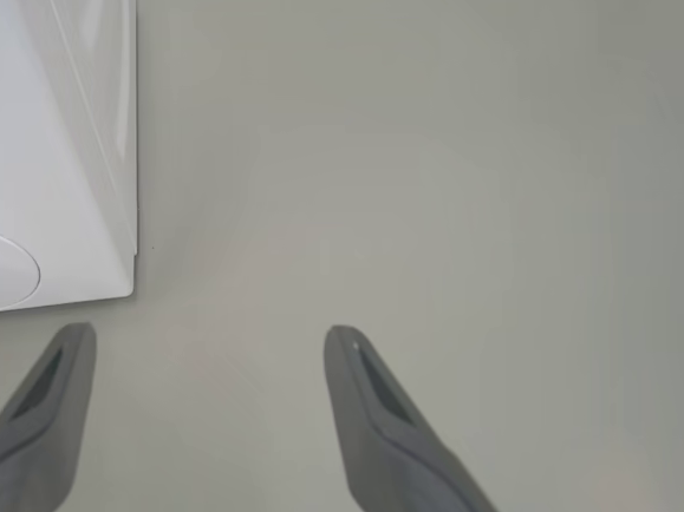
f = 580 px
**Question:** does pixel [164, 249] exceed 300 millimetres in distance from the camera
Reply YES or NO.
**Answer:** YES

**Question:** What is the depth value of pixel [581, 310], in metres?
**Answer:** About 0.408 metres

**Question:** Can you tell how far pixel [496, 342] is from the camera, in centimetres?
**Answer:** About 39.2 centimetres

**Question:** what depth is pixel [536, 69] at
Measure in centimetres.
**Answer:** About 52.7 centimetres

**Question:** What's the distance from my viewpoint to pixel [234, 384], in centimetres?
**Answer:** About 36.3 centimetres

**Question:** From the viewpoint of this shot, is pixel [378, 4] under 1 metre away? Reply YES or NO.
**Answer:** YES

